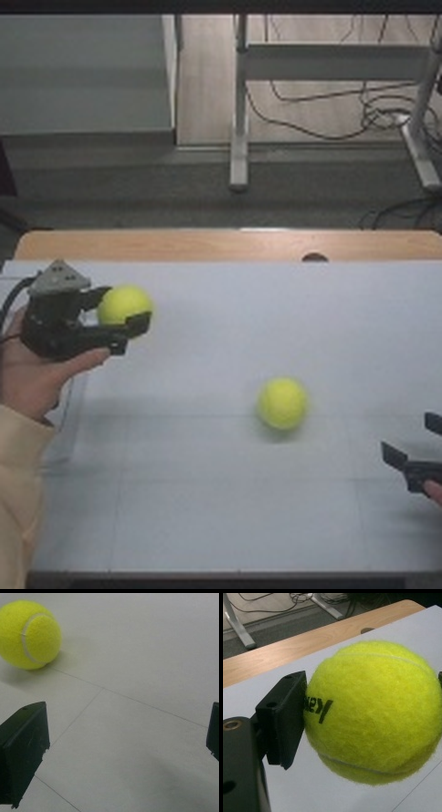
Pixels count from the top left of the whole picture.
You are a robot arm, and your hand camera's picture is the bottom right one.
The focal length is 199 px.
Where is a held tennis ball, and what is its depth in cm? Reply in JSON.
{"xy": [374, 711], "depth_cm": 7.9}
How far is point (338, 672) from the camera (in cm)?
8.7
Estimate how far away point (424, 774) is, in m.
0.26
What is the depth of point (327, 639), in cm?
47.3
